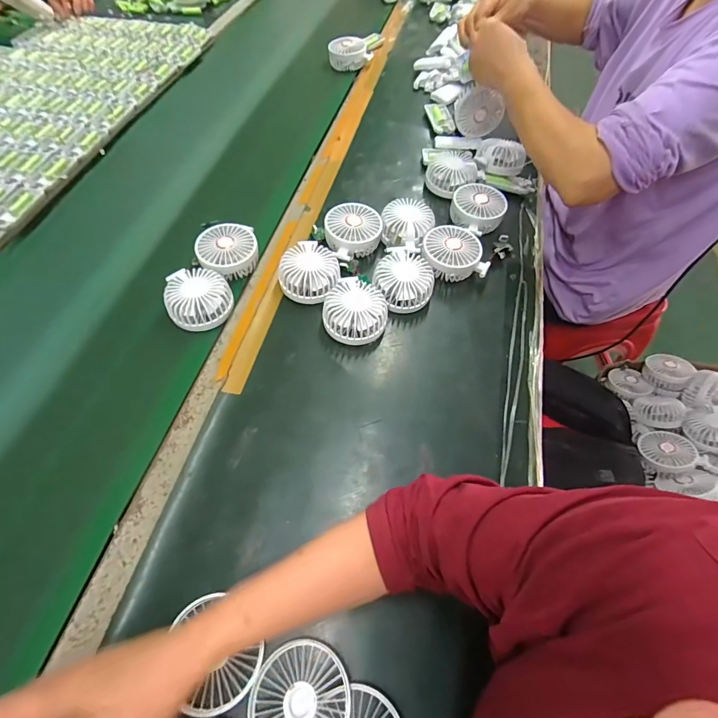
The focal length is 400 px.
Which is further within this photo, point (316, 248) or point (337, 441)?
point (316, 248)

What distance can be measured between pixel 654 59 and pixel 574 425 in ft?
1.97

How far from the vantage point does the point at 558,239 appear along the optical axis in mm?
784

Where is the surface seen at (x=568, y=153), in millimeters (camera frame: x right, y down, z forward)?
(271, -265, 513)

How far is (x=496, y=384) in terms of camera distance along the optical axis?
52.9 centimetres

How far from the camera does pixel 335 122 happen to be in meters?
0.82

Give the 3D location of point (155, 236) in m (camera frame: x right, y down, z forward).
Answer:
(-0.331, -0.199, 0.647)

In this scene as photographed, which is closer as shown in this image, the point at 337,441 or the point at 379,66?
the point at 337,441

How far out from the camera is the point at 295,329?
1.802 feet

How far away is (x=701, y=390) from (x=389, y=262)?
2.334 ft

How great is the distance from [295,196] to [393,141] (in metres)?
0.24

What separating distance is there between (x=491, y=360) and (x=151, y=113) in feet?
2.73

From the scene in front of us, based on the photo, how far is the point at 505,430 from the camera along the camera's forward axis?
1.622ft

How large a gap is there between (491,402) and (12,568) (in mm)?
574

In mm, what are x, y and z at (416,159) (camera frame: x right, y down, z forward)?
(109, -377, 752)

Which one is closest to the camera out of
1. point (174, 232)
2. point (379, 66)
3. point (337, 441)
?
point (337, 441)

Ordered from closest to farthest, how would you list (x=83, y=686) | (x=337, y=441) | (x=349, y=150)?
(x=83, y=686), (x=337, y=441), (x=349, y=150)

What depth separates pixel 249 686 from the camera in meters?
0.35

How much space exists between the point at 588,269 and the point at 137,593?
2.768 feet

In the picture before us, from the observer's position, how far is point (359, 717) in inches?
13.77

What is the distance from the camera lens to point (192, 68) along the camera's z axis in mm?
937

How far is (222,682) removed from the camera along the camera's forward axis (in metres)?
0.36
